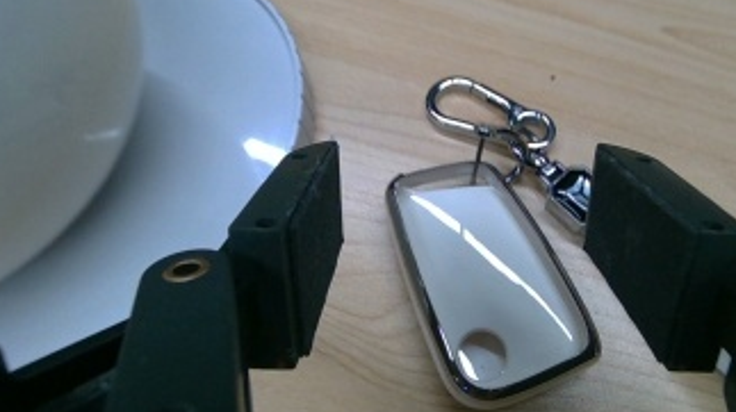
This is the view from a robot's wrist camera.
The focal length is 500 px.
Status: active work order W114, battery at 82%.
<question>Any idea how wide the key fob at (x=491, y=285) is? In cm, please. Round it. Format: JSON</question>
<answer>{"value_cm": 4}</answer>
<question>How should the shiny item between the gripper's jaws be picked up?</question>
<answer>Close the jaws gently on its sides so its glossy surface doesn't get scratched.</answer>
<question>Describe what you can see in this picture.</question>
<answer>A white key fob with a shiny metallic rim lies on a light wooden surface, with a silver clip attached to it. Two black gripper jaws reach in from the left and right. On the left is part of a smooth, round white object with a raised, curved part.</answer>
<question>Can you estimate how long the key fob at (x=491, y=285) is? In cm, please. Round it. Format: JSON</question>
<answer>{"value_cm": 7}</answer>
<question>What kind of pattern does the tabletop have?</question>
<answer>Light wood grain</answer>
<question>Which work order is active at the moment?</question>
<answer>The active work order is W114.</answer>
